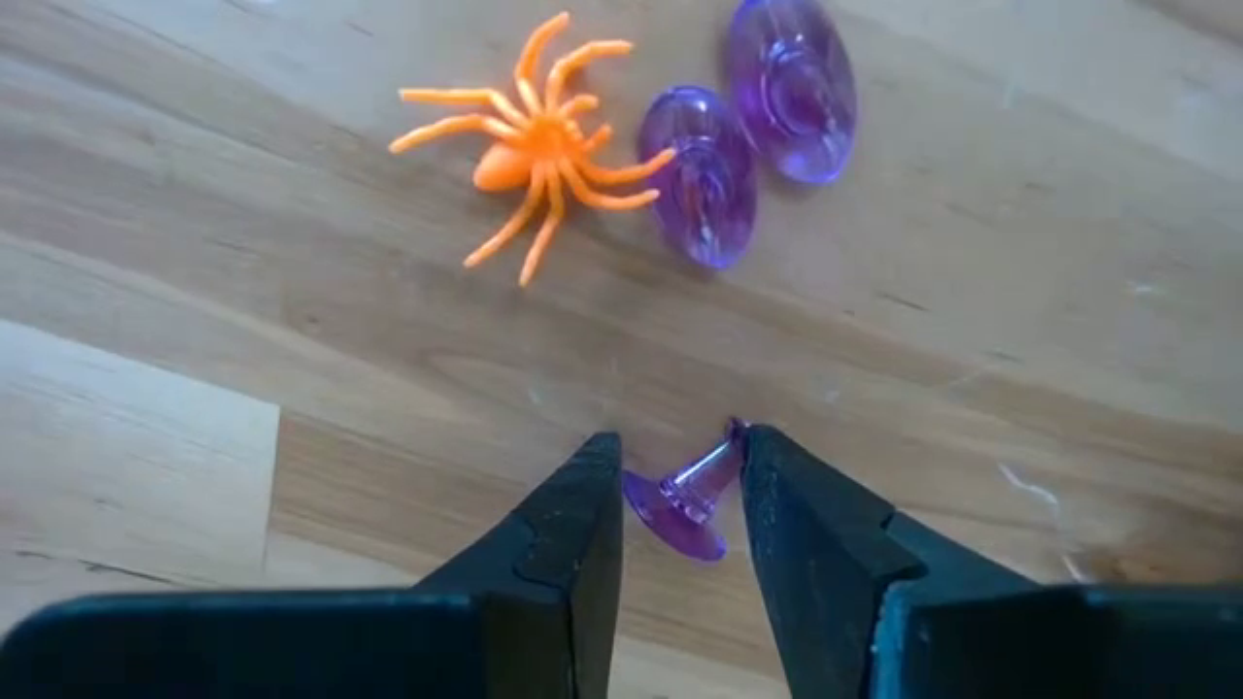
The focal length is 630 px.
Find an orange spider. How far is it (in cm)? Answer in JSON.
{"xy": [540, 148], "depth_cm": 8.0}
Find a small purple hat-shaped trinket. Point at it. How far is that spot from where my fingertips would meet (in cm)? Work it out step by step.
Where the fingertips would meet: pixel (695, 457), depth ≈ 10.9 cm
Small purple hat-shaped trinket: pixel (791, 76), depth ≈ 7.9 cm
Ahead = object depth − fingertip depth = 7.9 − 10.9 = -3.0 cm
Right of the fingertips ≈ 0.9 cm
Down from the fingertips ≈ -5.3 cm
Total distance = √(ahead² + right² + down²) = √((-3.0)² + 0.9² + (-5.3)²) = 6.2 cm
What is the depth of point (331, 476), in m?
0.12
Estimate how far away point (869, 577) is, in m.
0.06
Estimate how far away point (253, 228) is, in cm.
9.3
